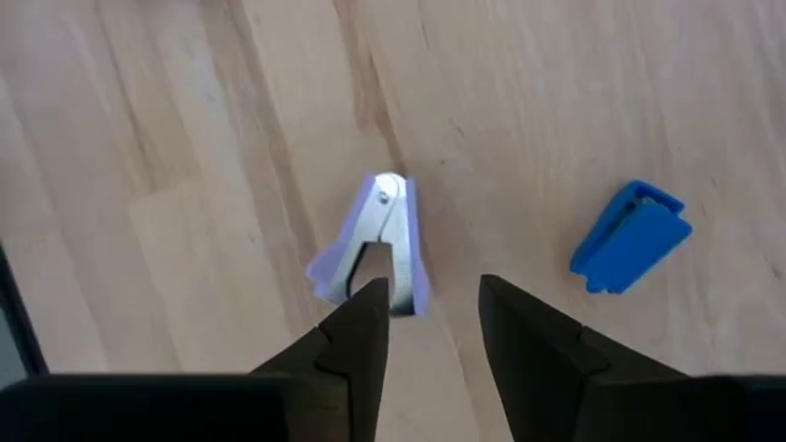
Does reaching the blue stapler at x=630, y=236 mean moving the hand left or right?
right
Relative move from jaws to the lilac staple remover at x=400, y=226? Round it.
0 in left, 0 in up, 2 in forward
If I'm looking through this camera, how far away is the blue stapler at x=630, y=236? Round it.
5 in
